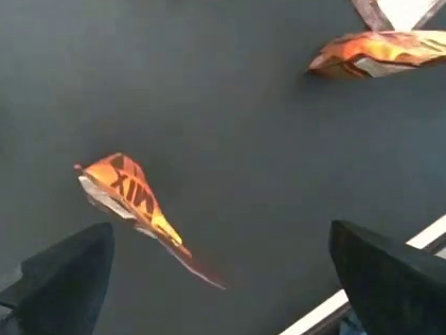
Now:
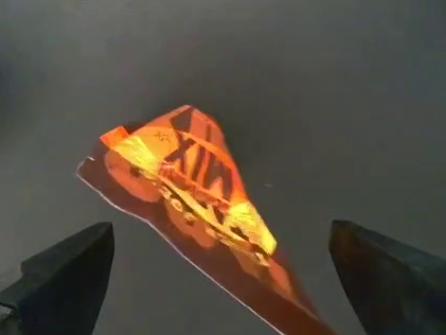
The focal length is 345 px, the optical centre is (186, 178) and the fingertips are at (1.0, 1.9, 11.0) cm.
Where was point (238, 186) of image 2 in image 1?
[156, 205]
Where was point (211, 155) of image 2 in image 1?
[138, 185]
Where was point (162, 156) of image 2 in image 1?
[108, 184]
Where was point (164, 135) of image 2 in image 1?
[108, 170]
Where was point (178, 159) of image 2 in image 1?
[118, 187]
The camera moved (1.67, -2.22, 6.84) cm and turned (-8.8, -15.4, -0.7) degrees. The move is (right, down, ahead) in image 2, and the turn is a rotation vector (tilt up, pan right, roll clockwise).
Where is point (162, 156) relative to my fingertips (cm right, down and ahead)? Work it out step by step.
In image 1: (108, 184)
Lens distortion: small
Without the rotation = (108, 184) rotated by (8.8, 15.4, 0.7) degrees = (202, 131)
Parallax in x = 202 - 162 = 40 px
Pixels from centre = 202 - 186 = 16 px
Depth = (focal length * move right - pixels from centre * move ahead) / parallax = (345 * 1.67 - 16 * 6.84) / 40 = (576.15 - 109.44) / 40 = 466.71 / 40 = 11.7 cm
Right of the camera = (x - centre x) * depth / focal length = (162 - 186) * 11.7 / 345 = -0.8 cm
Down from the camera = (y - centre y) * depth / focal length = (156 - 178) * 11.7 / 345 = -0.7 cm
Offset = (right, down, depth) - fingertips = (-0.8, -0.7, 11.7) - (1.0, 1.9, 11.0) = (-1.8, -2.6, 0.7) cm
Would the fingertips close on that exact spot? no
